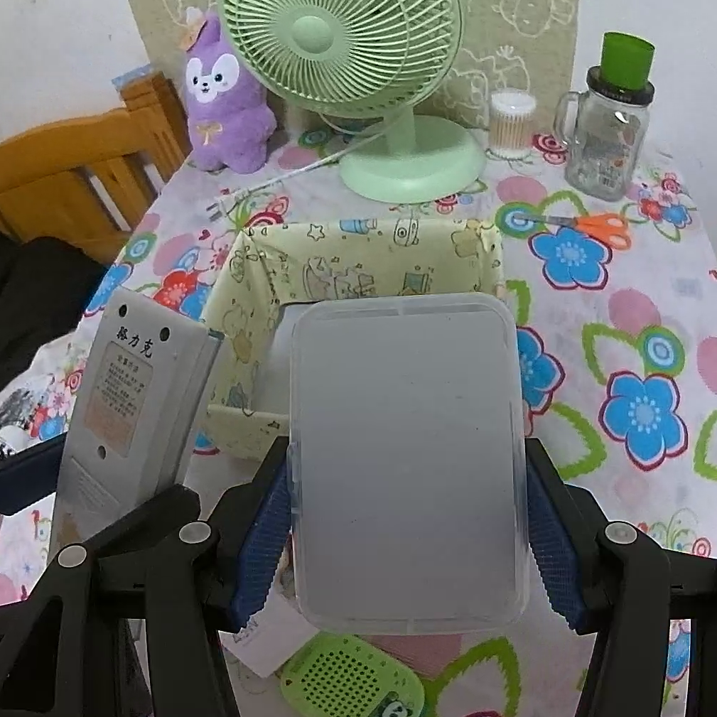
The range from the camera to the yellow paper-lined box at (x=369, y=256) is 32.0 cm.
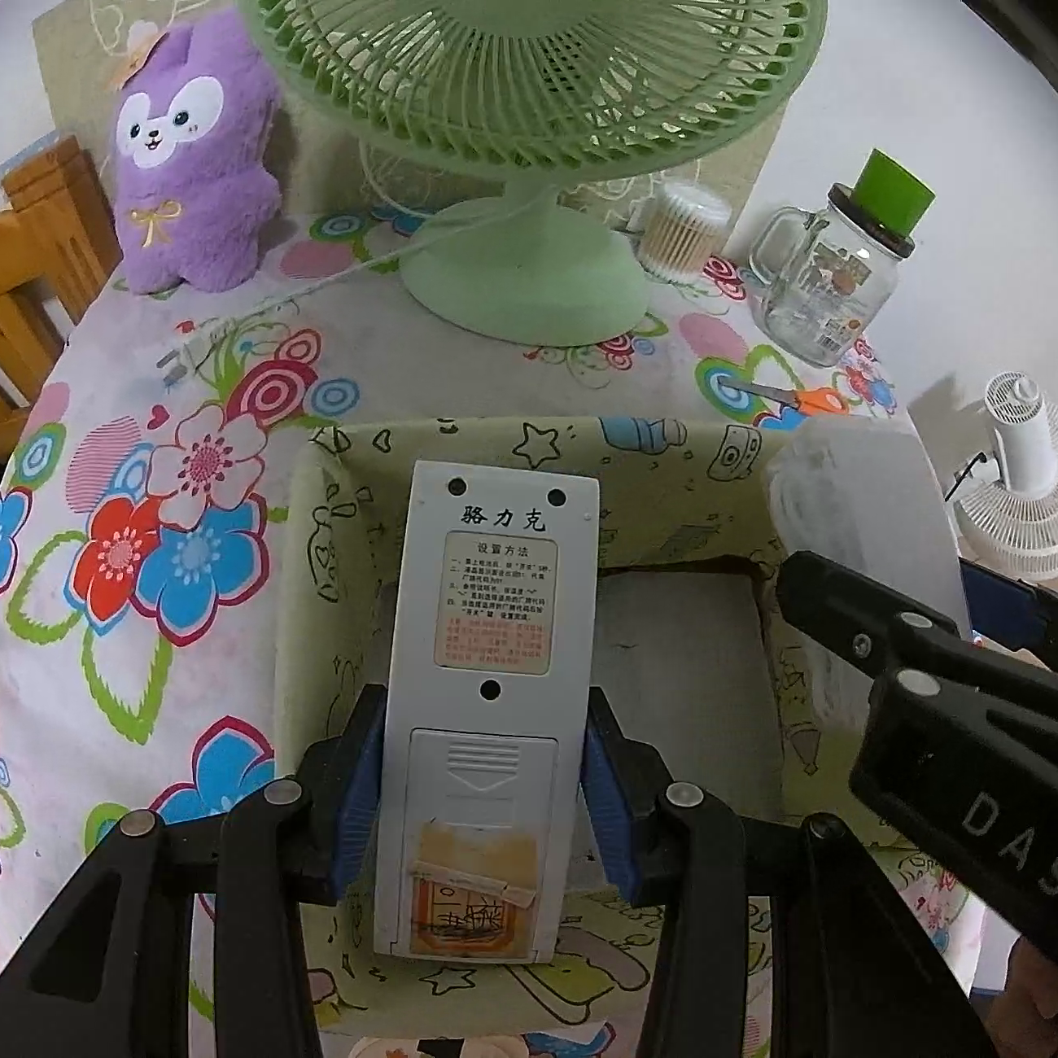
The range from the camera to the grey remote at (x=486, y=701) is 10.3 cm.
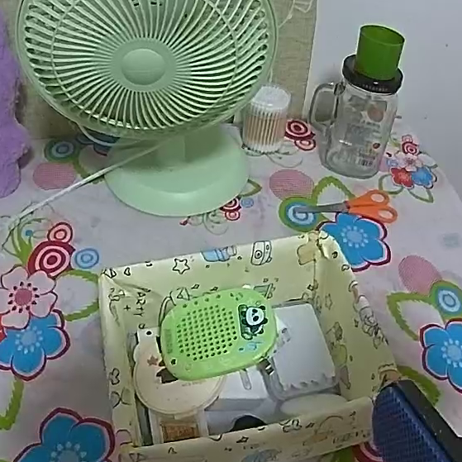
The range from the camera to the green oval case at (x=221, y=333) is 38.5 cm.
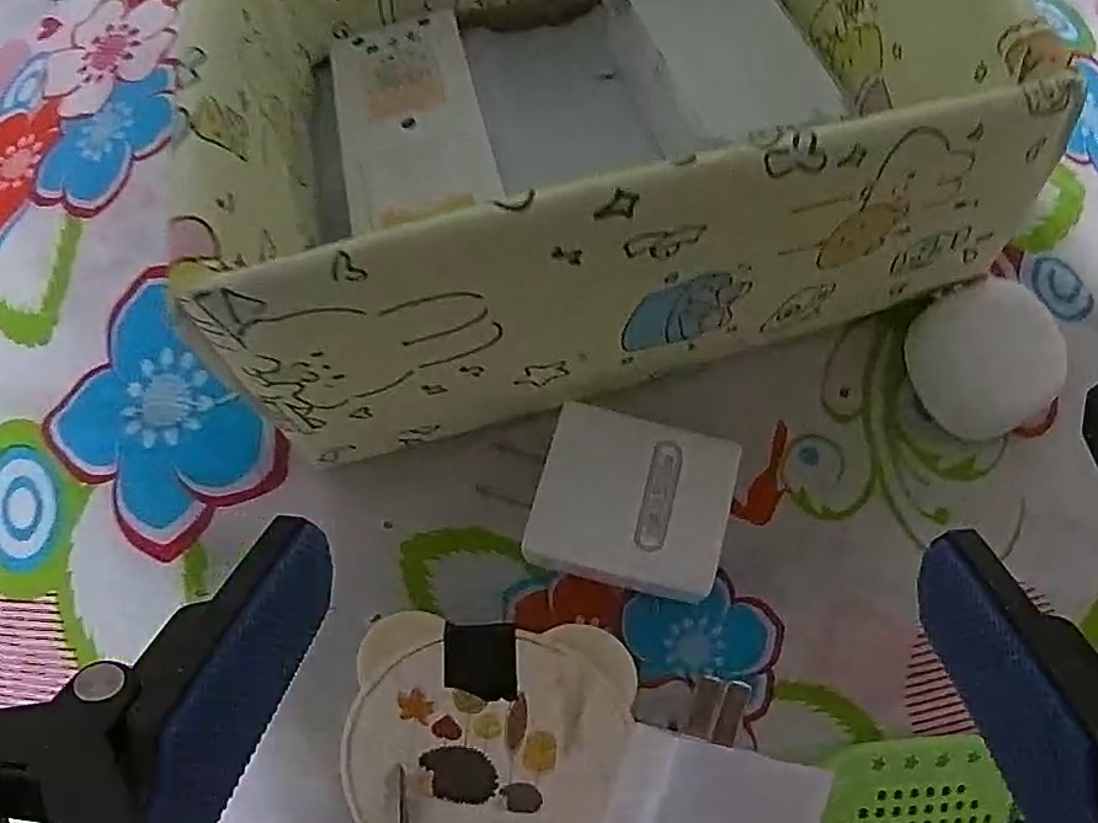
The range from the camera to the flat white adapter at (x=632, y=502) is 17.2 cm.
